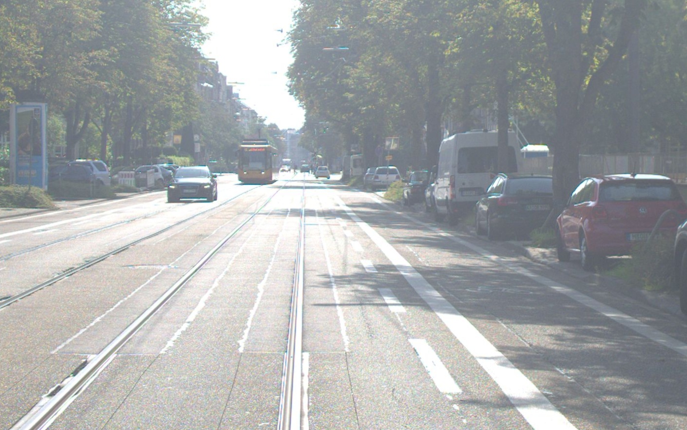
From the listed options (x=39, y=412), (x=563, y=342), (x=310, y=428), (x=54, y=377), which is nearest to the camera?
(x=310, y=428)

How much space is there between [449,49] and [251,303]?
34.2m

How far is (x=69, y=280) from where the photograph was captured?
2075 centimetres

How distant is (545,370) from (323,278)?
8973 millimetres

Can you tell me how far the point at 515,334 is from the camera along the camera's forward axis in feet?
49.3

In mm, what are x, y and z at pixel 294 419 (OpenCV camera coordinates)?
(-288, 1202, 9992)

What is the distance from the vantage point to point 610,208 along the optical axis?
24.6 metres

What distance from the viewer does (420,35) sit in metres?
50.9

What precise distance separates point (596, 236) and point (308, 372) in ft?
46.6

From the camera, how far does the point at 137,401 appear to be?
1042cm

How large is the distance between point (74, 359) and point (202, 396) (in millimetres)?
2180

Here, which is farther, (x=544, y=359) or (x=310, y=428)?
(x=544, y=359)

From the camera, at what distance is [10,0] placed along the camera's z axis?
5323 cm

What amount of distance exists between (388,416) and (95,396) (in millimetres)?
2000

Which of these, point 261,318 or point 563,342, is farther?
point 261,318

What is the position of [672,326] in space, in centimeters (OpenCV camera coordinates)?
(321, 108, 1648)

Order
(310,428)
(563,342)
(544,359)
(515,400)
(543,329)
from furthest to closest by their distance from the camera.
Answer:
1. (543,329)
2. (563,342)
3. (544,359)
4. (515,400)
5. (310,428)

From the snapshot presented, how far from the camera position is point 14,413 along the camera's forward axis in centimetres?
1003

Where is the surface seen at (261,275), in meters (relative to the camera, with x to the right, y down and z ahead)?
(-1.06, 0.78, 21.93)

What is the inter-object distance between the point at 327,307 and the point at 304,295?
1314 millimetres

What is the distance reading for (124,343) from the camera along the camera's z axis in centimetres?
1386

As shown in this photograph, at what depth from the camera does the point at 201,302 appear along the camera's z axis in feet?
58.4

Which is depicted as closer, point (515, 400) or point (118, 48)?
point (515, 400)
